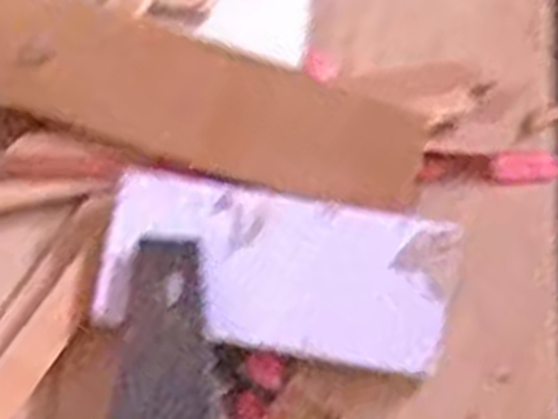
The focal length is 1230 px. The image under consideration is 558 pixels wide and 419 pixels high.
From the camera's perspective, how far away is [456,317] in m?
0.704

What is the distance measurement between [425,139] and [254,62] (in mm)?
113

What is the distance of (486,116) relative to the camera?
795 millimetres

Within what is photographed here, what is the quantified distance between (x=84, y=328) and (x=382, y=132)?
210 millimetres

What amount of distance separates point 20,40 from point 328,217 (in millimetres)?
208

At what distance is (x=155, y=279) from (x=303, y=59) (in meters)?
0.157

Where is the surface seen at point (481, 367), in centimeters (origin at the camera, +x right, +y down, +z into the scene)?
(11.5, 8.9, 70.1)

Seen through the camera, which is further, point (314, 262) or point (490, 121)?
point (490, 121)

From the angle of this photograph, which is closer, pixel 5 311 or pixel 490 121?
pixel 5 311

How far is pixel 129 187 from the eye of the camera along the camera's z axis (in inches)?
27.74

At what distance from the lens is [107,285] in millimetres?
699

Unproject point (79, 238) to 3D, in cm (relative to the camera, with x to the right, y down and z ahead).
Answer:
(-11.4, 1.7, 70.4)

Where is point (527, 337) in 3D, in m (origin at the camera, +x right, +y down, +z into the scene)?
(0.143, 0.073, 0.710)

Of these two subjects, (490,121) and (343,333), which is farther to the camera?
(490,121)

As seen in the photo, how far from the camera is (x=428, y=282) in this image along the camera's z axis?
701mm

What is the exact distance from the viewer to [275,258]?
0.698 m

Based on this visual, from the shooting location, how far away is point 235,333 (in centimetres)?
69.7

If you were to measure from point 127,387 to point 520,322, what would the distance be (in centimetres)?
22.7

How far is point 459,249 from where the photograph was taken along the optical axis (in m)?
0.703

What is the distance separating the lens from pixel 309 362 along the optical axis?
69.9 centimetres

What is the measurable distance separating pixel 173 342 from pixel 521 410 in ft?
0.656
